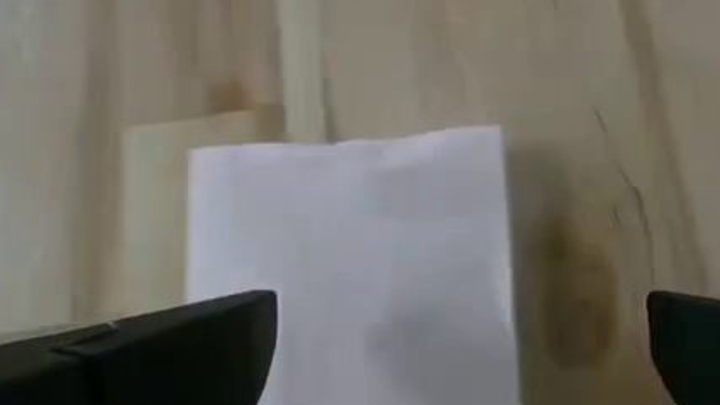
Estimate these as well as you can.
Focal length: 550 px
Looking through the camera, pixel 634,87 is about 13.4cm away.
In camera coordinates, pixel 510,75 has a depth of 14.0cm.
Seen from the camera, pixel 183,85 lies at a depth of 15.6cm.
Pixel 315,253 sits 13.6cm from the camera.
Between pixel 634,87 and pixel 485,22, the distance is 4.2cm.
